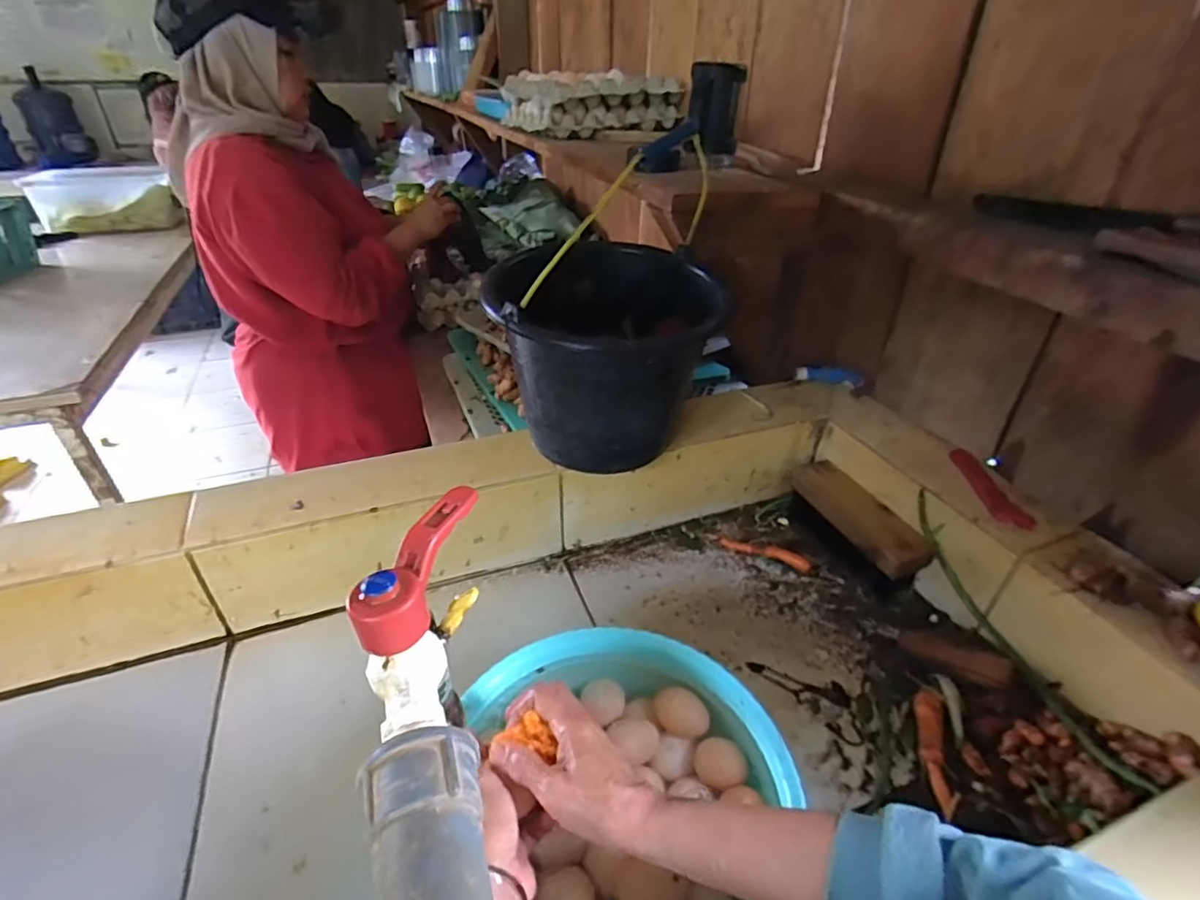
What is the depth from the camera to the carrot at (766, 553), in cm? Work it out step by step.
Edges: (718, 536), (812, 567)
True span across the line of sight ~ 13.4 cm
Span in the image = sqrt((812 - 718)**2 + (567 - 536)**2) = 99 px
Focal length ~ 570 px
Depth = focal length * true span / span in the image = 570 * 13.4 / 99 = 77.2 cm
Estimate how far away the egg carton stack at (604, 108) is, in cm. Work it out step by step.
Edges: (502, 99), (684, 97)
True span across the line of sight ~ 37.5 cm
Span in the image = sqrt((684 - 502)**2 + (99 - 97)**2) = 182 px
Depth = focal length * true span / span in the image = 570 * 37.5 / 182 = 117.4 cm
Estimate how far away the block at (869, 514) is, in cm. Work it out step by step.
Edges: (804, 465), (919, 570)
True span across the line of sight ~ 20.3 cm
Span in the image = sqrt((919 - 804)**2 + (570 - 465)**2) = 156 px
Depth = focal length * true span / span in the image = 570 * 20.3 / 156 = 74.2 cm
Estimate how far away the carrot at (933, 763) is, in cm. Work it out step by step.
Edges: (926, 688), (947, 821)
True span across the line of sight ~ 12.8 cm
Span in the image = sqrt((947 - 926)**2 + (821 - 688)**2) = 135 px
Depth = focal length * true span / span in the image = 570 * 12.8 / 135 = 54.0 cm
